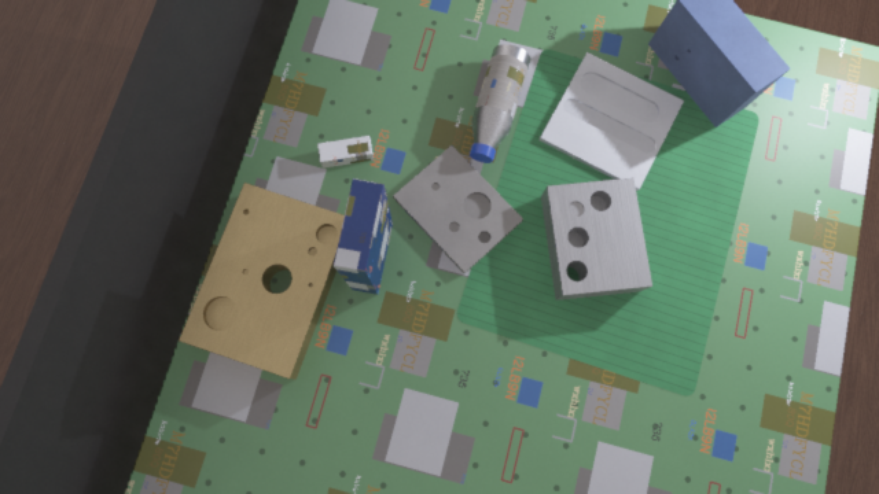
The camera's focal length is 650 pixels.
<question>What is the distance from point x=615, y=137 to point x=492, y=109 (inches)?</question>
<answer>6.6 in</answer>
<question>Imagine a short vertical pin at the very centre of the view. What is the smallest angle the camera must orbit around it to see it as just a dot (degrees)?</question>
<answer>12 degrees</answer>
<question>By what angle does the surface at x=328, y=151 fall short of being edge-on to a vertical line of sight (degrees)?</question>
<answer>90 degrees</answer>
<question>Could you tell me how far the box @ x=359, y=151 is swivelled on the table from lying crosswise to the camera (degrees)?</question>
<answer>10 degrees</answer>
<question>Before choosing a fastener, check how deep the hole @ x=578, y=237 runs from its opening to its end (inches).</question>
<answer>1.1 in</answer>
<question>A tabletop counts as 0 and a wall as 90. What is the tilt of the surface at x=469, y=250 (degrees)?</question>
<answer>0 degrees</answer>
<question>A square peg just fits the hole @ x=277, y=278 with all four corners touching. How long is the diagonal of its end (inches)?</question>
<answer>1.4 in</answer>
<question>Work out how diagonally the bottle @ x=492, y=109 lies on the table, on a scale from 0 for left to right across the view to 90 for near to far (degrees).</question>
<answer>74 degrees</answer>
